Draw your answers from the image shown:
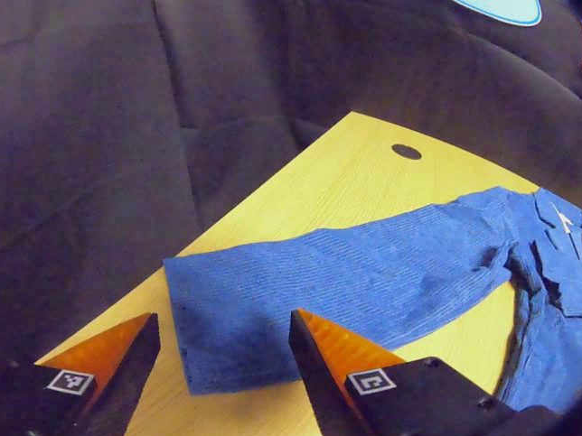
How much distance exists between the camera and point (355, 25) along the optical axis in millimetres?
381

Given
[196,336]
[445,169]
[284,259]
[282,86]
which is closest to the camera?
[196,336]

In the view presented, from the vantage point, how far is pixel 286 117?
0.579m

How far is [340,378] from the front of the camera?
79 millimetres

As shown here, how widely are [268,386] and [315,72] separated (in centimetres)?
54.4

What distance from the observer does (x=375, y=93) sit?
0.467 metres

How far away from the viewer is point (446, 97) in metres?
0.409

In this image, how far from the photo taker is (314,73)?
0.484 metres

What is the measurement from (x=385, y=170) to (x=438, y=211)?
0.096 meters

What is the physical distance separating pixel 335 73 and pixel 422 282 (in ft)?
1.430

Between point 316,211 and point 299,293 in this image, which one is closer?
point 299,293

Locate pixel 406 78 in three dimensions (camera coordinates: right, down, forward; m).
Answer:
(0.215, -0.265, 0.418)

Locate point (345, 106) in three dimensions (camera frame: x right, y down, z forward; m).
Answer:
(0.115, -0.239, 0.511)

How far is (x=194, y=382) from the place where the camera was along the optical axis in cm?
13.5

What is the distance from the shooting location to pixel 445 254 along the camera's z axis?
24.2cm

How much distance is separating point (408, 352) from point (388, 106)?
0.460 meters

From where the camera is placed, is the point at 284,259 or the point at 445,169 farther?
the point at 445,169
